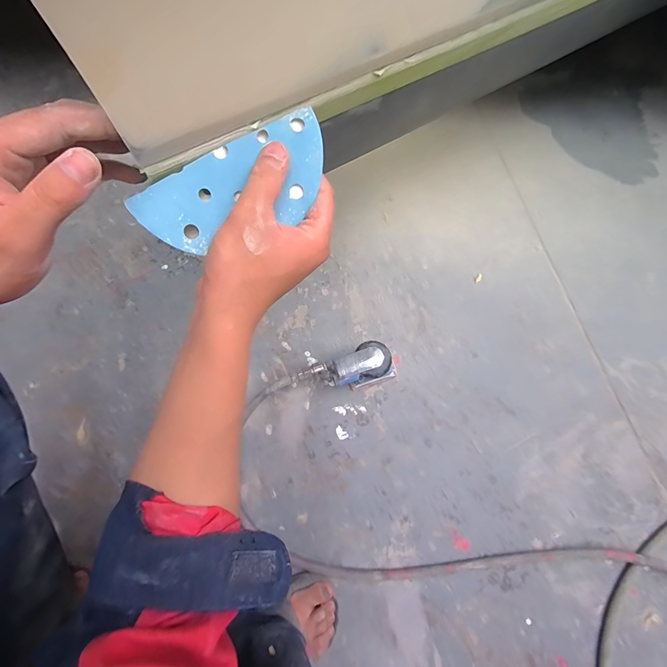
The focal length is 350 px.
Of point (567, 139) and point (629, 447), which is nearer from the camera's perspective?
point (629, 447)

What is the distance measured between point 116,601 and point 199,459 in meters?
0.107

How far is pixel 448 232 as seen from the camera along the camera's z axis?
0.787m

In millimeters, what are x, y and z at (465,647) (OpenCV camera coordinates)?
(219, 520, 585)

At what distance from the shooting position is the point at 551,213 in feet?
2.610

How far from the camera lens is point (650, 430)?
2.200 feet

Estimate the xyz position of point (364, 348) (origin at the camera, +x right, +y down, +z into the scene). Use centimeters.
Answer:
(5.6, 2.6, 62.8)

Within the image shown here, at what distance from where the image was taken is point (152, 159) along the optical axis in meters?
0.233

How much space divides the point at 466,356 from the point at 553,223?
1.228 feet

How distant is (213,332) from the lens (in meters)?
0.249

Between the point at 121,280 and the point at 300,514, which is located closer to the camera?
the point at 300,514

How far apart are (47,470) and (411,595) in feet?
2.324

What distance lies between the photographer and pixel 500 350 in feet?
2.348

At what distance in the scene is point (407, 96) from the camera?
0.334 metres

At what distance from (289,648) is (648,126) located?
1296 mm

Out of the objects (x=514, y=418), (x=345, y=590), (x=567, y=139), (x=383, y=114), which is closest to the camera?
(x=383, y=114)

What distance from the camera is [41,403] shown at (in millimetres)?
683

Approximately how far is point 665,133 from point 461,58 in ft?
3.037

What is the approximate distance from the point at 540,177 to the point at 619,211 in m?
0.200

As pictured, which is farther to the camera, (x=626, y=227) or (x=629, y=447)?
(x=626, y=227)

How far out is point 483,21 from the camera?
11.57 inches

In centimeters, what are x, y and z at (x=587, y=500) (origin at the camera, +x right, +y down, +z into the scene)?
(46.4, 30.6, 64.7)

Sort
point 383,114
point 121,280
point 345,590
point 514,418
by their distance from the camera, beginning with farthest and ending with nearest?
1. point 121,280
2. point 514,418
3. point 345,590
4. point 383,114
